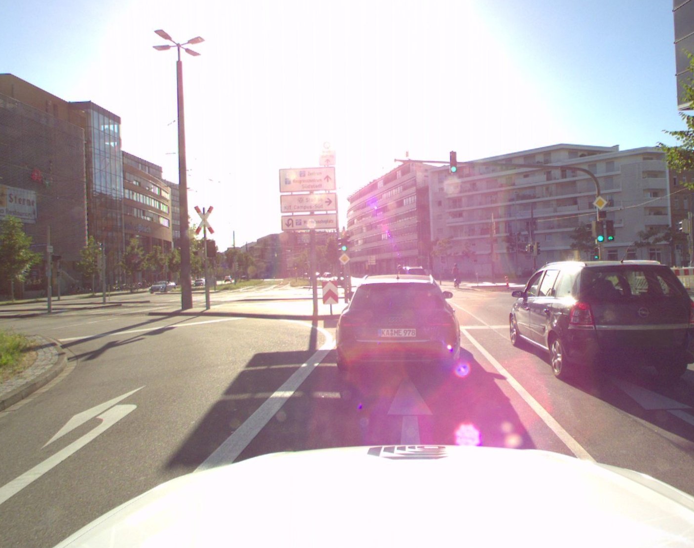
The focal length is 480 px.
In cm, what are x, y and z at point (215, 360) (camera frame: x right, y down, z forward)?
(-232, 154, 906)

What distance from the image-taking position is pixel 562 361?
6154 mm

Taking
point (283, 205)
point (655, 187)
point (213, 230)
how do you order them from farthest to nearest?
point (655, 187) > point (213, 230) > point (283, 205)

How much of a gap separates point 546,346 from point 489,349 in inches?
69.9

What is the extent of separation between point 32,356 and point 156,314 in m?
11.7

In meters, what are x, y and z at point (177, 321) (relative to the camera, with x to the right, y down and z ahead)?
(-5.83, 1.64, 17.73)

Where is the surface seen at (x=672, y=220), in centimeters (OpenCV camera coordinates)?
(5010, -813, 6806)

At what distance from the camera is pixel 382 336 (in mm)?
6366

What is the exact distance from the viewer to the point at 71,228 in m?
70.4

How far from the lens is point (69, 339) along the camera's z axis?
13.7 m

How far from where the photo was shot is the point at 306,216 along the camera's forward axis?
55.6 ft

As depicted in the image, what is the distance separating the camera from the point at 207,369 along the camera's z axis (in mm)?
8239

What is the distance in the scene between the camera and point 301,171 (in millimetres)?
16907

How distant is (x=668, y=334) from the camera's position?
5.34 metres

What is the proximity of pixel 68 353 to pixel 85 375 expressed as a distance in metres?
2.92

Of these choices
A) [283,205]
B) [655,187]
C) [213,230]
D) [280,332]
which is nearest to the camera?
[280,332]

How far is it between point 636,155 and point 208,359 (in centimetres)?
7964

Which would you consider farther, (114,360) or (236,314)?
(236,314)

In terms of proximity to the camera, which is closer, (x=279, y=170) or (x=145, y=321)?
(x=279, y=170)

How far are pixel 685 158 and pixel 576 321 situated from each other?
6173 millimetres

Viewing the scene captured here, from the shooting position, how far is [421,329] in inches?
249

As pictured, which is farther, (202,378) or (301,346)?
(301,346)

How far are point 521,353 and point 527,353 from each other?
0.11 m
